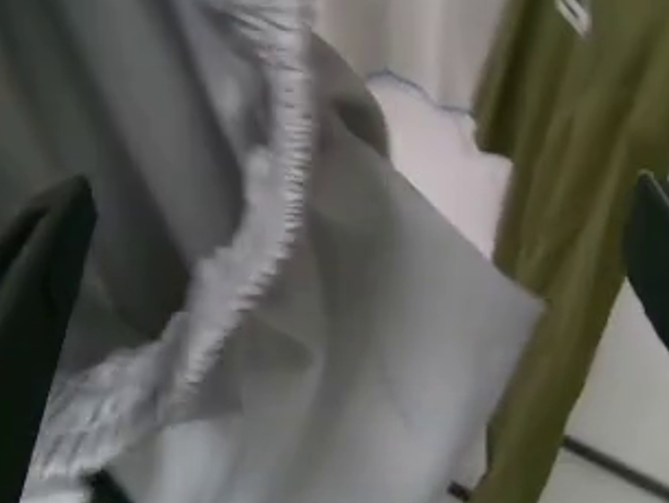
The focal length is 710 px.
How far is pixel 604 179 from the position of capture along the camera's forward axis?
473 millimetres

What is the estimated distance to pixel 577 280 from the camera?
0.54m

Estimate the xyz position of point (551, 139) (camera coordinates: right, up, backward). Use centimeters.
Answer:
(15.9, 8.3, -52.3)

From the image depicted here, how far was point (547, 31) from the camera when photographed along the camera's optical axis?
20.60 inches

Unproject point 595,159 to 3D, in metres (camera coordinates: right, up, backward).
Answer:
(0.172, 0.061, -0.472)

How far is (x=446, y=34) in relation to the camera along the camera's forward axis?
1.38 m

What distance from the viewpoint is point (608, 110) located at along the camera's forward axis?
443 millimetres

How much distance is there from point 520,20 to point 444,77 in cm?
92.7

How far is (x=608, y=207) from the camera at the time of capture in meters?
0.47

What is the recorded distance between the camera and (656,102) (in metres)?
0.40

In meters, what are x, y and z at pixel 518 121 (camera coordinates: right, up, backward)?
(0.159, 0.113, -0.616)

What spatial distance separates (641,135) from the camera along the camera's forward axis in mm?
417

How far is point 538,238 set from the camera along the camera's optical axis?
57.5cm
